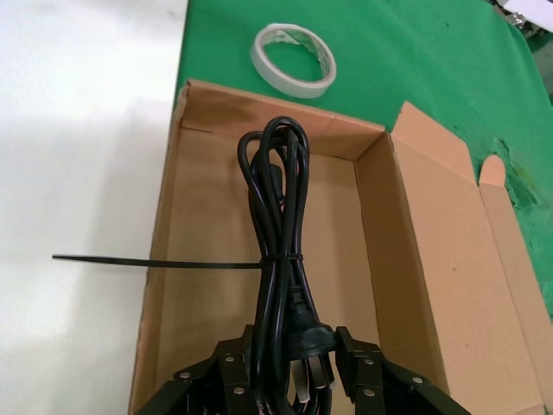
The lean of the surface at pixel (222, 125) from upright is 5 deg.
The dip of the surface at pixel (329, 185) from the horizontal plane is 0 deg.
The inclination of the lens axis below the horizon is 57 deg.
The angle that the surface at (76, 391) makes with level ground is 0 deg.
